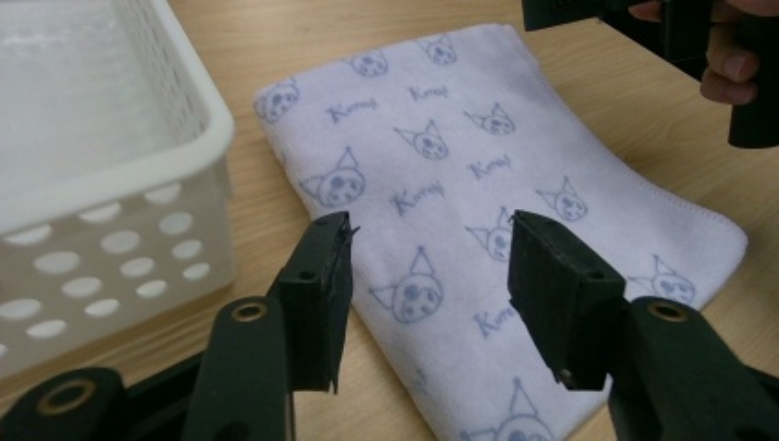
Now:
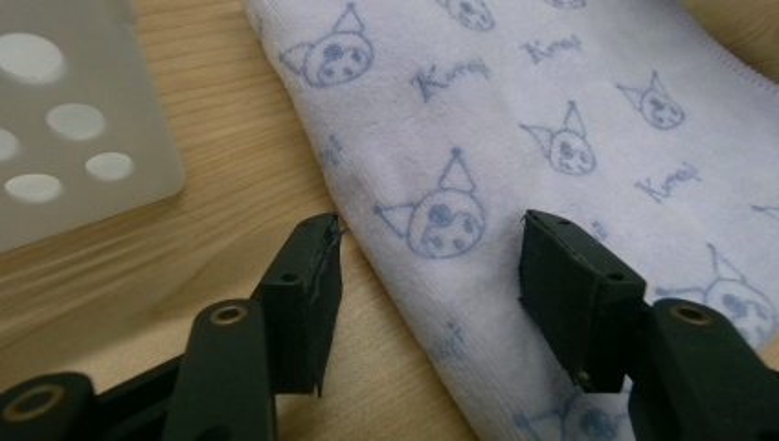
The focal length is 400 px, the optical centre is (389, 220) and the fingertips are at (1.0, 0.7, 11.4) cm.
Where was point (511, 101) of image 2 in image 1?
[460, 210]
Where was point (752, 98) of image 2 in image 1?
[636, 193]
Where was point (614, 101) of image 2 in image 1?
[535, 203]
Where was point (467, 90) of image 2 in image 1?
[428, 206]
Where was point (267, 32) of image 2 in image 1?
[290, 165]
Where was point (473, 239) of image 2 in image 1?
[434, 305]
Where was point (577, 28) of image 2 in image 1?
[508, 149]
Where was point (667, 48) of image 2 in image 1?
[575, 158]
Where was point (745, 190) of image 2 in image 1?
[626, 265]
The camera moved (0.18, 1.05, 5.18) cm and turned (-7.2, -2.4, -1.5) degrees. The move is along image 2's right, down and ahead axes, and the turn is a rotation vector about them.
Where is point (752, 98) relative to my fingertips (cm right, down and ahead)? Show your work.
In image 1: (636, 193)
Lens distortion: small
Without the rotation = (636, 193) rotated by (7.2, 2.4, 1.5) degrees = (665, 147)
Disparity in x = 665 - 752 = -87 px
Pixels from centre = 665 - 389 = 276 px
Depth = (focal length × move right - pixels from centre × move ahead) / disparity = (400 × 0.18 - 276 × 5.18) / (-87) = (72 - 1429.68) / (-87) = -1357.68 / (-87) = 15.6 cm
Right of the camera = (x - centre x) × depth / focal length = (752 - 389) × 15.6 / 400 = 14.2 cm
Down from the camera = (y - centre y) × depth / focal length = (98 - 220) × 15.6 / 400 = -4.8 cm
From the fingertips = (right, down, depth) - fingertips = (14.2, -4.8, 15.6) - (1.0, 0.7, 11.4) = (13.2, -5.5, 4.2) cm
Between the fingers? no
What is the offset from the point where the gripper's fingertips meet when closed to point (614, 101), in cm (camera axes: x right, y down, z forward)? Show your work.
In image 1: (535, 203)
Lens distortion: small
Without the rotation = (535, 203) rotated by (7.2, 2.4, 1.5) degrees = (557, 156)
Disparity in x = 557 - 614 = -57 px
Pixels from centre = 557 - 389 = 168 px
Depth = (focal length × move right - pixels from centre × move ahead) / disparity = (400 × 0.18 - 168 × 5.18) / (-57) = (72 - 870.24) / (-57) = -798.24 / (-57) = 14.0 cm
Right of the camera = (x - centre x) × depth / focal length = (614 - 389) × 14.0 / 400 = 7.9 cm
Down from the camera = (y - centre y) × depth / focal length = (101 - 220) × 14.0 / 400 = -4.2 cm
From the fingertips = (right, down, depth) - fingertips = (7.9, -4.2, 14.0) - (1.0, 0.7, 11.4) = (6.9, -4.9, 2.6) cm
Between the fingers? no
